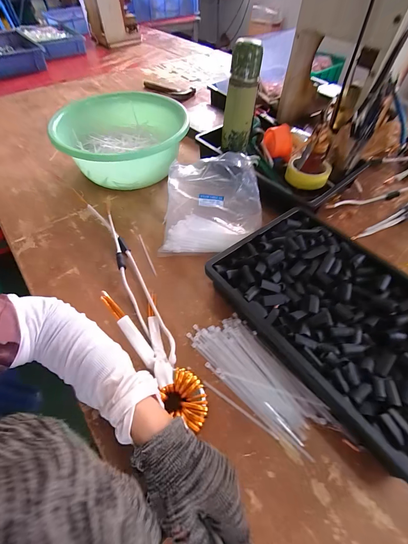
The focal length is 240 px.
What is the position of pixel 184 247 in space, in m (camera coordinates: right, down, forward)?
(-0.038, -0.048, 0.481)

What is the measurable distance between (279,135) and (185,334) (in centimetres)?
58.5

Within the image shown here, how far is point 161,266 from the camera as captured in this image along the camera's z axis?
47.4 cm

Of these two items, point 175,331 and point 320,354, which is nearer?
point 320,354

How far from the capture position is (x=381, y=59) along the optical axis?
0.50 metres

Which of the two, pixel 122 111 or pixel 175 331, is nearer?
pixel 175 331

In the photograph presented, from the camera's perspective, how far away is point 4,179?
61.5cm

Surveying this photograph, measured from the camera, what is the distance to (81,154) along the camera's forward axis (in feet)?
1.58

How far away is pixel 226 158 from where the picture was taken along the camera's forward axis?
1.735ft

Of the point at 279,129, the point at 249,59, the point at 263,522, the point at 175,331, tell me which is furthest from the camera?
the point at 279,129

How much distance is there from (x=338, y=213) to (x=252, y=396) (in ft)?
1.47

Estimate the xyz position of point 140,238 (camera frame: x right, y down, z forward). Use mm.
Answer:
(-133, -71, 509)

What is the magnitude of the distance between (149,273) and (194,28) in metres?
2.33

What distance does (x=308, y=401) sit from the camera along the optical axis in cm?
32.9

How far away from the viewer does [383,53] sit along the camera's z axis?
49.0 centimetres

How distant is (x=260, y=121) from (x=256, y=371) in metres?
0.66

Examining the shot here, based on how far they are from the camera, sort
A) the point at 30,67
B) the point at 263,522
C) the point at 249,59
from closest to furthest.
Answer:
the point at 263,522
the point at 249,59
the point at 30,67

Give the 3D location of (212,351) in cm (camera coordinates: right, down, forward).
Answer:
(1.3, 12.1, 37.1)

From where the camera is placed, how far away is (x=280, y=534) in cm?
26.3

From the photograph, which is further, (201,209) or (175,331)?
(201,209)

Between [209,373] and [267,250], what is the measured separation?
217mm

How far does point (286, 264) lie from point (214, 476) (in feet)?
1.00

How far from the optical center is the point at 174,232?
489 millimetres
